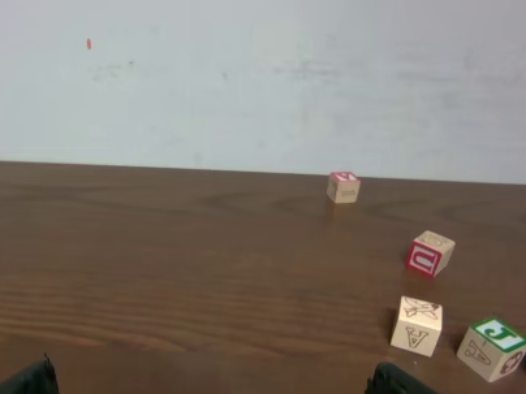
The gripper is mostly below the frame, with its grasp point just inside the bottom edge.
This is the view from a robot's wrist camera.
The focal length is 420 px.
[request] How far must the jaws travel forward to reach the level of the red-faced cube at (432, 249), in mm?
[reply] 274 millimetres
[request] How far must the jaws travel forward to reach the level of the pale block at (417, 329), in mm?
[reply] 178 millimetres
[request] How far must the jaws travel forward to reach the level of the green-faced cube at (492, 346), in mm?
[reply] 157 millimetres
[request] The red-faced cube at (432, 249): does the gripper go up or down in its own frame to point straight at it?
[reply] Down
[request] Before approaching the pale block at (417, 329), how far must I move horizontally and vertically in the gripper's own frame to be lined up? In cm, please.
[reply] Right 15.0 centimetres / down 12.7 centimetres
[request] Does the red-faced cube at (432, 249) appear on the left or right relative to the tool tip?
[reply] Right
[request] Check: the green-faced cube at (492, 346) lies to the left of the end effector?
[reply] No
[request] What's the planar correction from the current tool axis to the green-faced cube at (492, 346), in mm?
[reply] Right 194 millimetres / down 126 millimetres
